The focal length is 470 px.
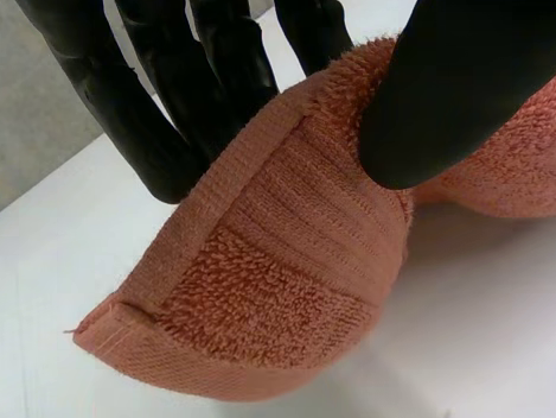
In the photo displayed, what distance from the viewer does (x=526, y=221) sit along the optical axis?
11.07 inches

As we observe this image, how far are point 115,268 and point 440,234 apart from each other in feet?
0.977

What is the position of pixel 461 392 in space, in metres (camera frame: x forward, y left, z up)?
(0.237, -0.094, -0.094)

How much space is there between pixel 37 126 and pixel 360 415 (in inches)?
22.91

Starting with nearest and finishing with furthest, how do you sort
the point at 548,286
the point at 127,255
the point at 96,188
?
1. the point at 548,286
2. the point at 127,255
3. the point at 96,188

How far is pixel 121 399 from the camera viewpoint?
333mm

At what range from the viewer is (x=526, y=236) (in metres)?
0.275

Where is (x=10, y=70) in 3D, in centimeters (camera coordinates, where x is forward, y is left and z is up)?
(59.2, 34.1, 17.6)

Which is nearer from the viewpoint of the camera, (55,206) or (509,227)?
(509,227)

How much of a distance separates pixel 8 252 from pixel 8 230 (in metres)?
0.052

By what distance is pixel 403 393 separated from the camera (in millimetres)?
250

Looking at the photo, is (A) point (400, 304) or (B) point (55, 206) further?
(B) point (55, 206)

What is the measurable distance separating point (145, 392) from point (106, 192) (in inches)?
11.45

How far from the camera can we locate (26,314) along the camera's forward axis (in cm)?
45.7

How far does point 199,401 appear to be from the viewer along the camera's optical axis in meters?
0.304

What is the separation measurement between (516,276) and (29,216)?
22.69 inches

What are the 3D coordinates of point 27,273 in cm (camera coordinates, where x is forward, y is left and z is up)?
(51.0, 27.3, -7.0)

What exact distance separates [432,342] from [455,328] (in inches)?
0.61

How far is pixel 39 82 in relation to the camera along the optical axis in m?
0.613

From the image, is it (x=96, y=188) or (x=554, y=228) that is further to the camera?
(x=96, y=188)

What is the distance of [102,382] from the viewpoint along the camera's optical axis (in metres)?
0.352

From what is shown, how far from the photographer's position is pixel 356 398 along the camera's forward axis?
0.853ft

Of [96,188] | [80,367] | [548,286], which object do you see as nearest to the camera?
[548,286]
